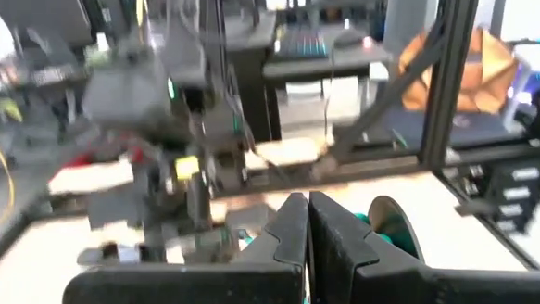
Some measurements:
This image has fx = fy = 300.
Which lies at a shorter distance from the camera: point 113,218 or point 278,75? point 113,218
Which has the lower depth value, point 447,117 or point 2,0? point 447,117
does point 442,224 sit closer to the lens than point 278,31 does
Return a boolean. True
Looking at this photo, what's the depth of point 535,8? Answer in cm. 133.5
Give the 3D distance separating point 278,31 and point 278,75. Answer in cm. 35.4
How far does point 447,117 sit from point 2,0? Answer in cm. 379.8
